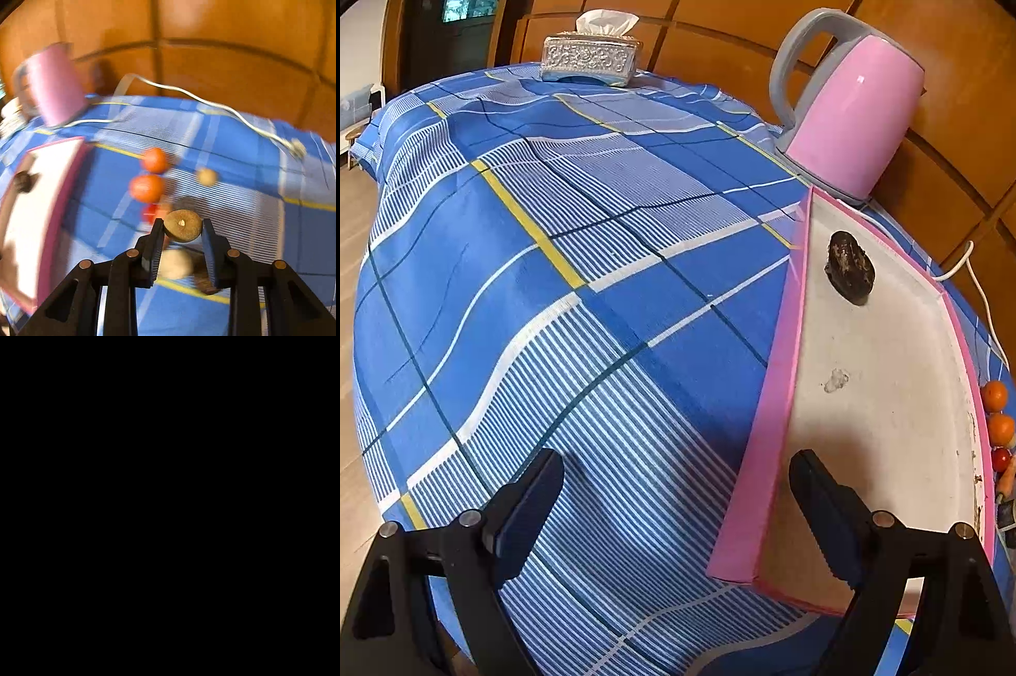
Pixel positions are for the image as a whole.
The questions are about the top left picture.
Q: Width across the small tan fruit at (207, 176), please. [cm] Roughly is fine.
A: I'd put it at 3 cm.
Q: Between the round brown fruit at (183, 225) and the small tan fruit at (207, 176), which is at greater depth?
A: I think the small tan fruit.
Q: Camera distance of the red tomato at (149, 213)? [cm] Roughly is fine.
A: 17 cm from the camera.
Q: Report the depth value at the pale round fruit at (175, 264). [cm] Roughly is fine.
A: Depth: 14 cm.
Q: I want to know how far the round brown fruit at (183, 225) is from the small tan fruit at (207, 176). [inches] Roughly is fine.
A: Estimated: 4 in.
